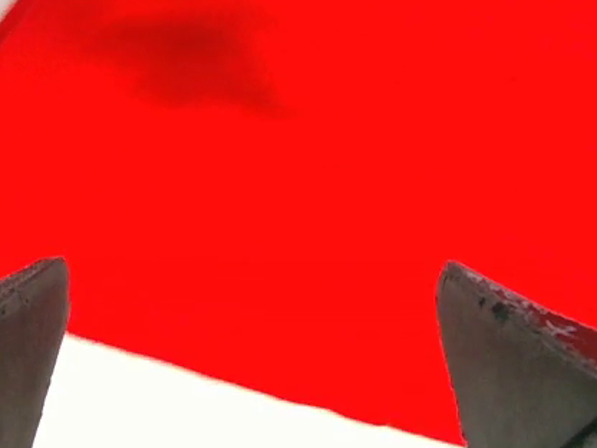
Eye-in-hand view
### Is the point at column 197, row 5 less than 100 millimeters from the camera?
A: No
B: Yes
A

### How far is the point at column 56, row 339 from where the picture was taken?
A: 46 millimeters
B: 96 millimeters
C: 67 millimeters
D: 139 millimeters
D

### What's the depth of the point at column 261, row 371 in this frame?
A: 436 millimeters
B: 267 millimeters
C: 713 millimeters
B

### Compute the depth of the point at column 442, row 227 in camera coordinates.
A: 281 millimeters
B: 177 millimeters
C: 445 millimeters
A

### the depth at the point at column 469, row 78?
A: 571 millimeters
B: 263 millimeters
B

